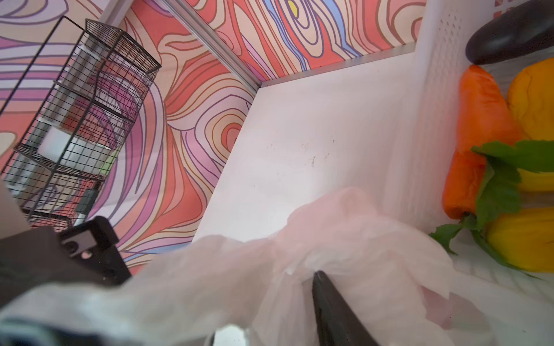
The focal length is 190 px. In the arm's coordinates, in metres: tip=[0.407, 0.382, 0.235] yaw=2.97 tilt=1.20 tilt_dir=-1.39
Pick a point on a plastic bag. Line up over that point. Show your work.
Plastic bag: pixel (212, 285)
Going straight down, the gripper lands at: (384, 300)
Error right in the image ≈ 0.001 m
Error up in the image ≈ -0.003 m
Image right, in the arm's axes = (cos(yaw), sin(yaw)) = (cos(2.97), sin(2.97)) = (-0.985, 0.171)
Image up, in the arm's axes = (-sin(yaw), cos(yaw)) = (-0.171, -0.985)
Move = error right × image right + error up × image up = 0.001 × (-0.985, 0.171) + (-0.003) × (-0.171, -0.985) = (0.000, 0.003) m
Target = tip + move = (0.407, 0.382) + (0.000, 0.003) = (0.407, 0.385) m
Distance to move = √(0.000² + 0.003²) = 0.003 m
Lined up before the move (within 0.02 m)? 0.003 < 0.02, so yes
